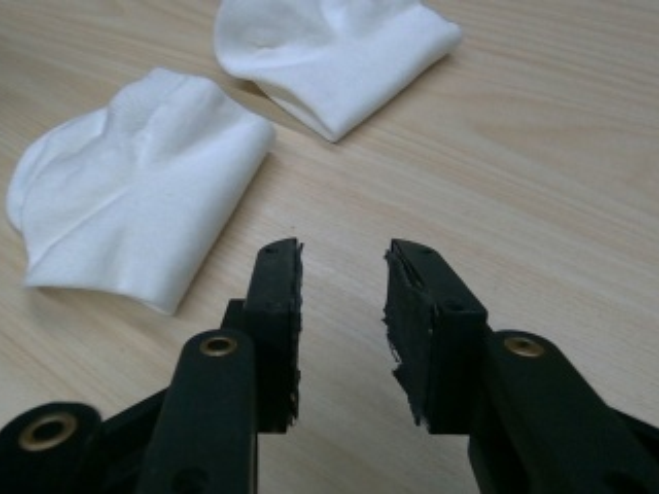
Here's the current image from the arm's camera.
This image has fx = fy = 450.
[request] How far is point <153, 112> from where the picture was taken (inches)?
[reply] Around 6.2 inches
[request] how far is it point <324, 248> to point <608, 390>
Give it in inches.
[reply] Around 3.7 inches
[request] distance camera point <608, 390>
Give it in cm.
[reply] Around 13.2 centimetres
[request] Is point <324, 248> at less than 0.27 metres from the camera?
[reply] Yes
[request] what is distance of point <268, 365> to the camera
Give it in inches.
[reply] Around 3.0 inches
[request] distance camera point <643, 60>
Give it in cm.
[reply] Around 20.6 centimetres
